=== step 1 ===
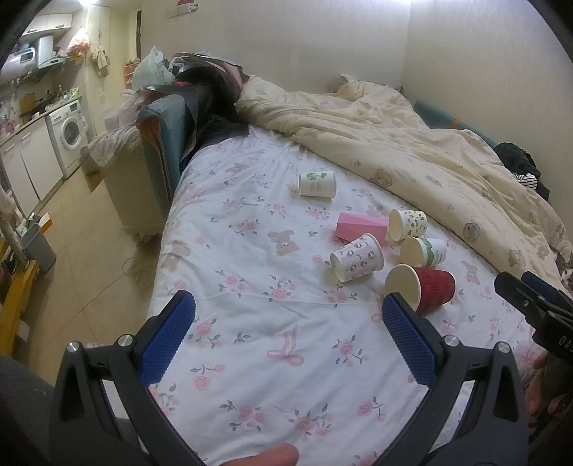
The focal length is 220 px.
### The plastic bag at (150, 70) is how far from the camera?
Approx. 0.690m.

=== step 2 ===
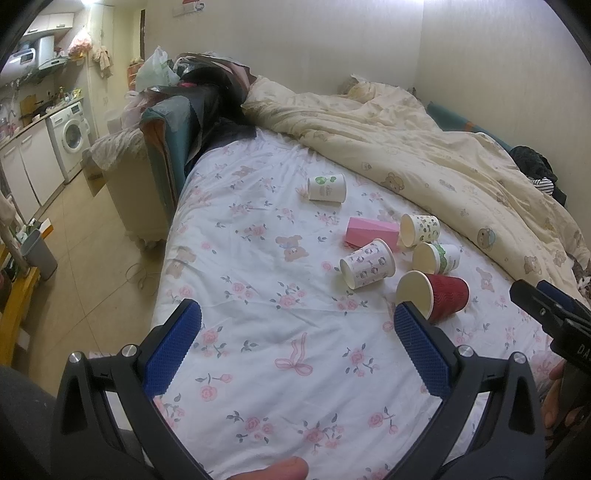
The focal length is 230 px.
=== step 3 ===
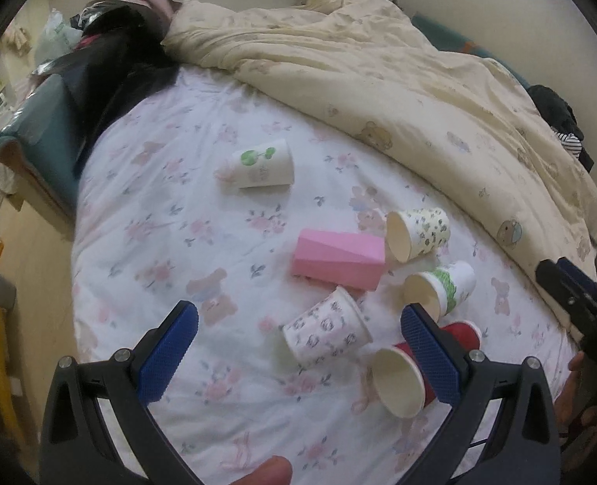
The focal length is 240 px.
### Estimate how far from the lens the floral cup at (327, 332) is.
Approx. 0.204m.

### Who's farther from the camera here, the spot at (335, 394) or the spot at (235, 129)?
The spot at (235, 129).

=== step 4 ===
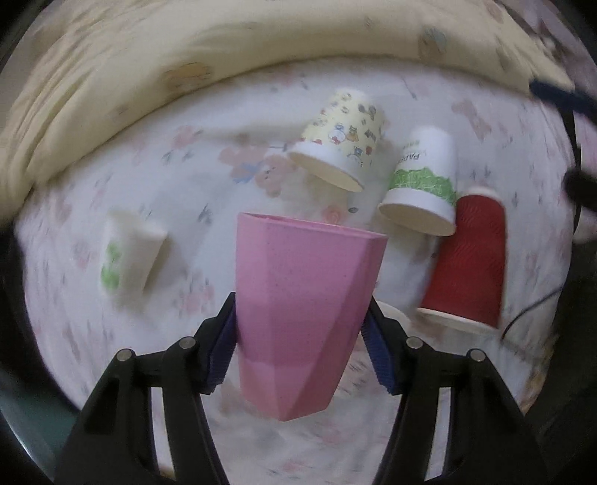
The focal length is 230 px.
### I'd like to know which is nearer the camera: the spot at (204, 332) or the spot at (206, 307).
The spot at (204, 332).

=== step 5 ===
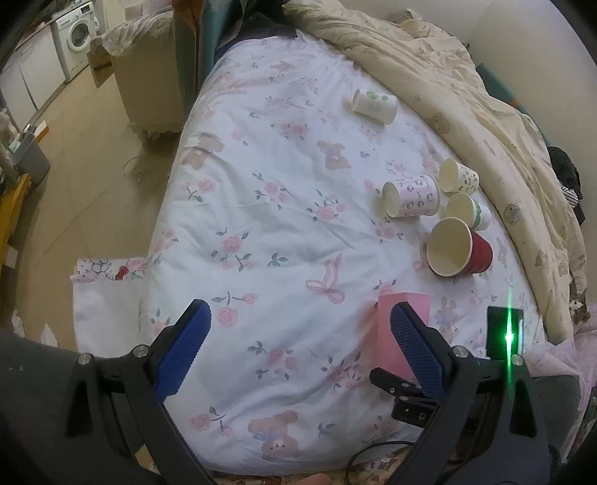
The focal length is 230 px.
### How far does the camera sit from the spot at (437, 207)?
Approx. 0.294m.

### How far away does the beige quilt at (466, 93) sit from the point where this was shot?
Approx. 0.578m.

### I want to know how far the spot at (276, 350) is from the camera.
Approx. 0.207m.

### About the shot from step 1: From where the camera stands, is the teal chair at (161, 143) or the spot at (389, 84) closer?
The teal chair at (161, 143).

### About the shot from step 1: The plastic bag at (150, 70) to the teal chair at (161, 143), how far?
Approx. 0.725m.

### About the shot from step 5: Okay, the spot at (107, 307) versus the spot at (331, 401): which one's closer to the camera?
The spot at (331, 401).

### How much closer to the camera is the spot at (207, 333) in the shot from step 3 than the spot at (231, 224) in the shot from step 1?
0.182m.

